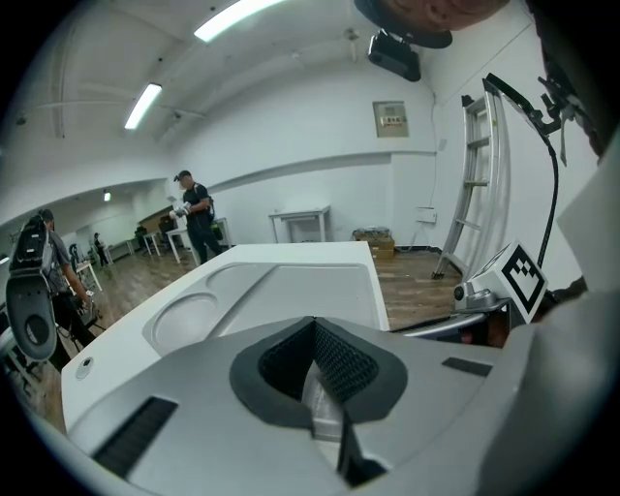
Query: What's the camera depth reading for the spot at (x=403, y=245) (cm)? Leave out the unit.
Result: 209
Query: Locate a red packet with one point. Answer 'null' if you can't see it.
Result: null
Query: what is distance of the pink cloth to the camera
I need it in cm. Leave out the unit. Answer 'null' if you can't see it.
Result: null
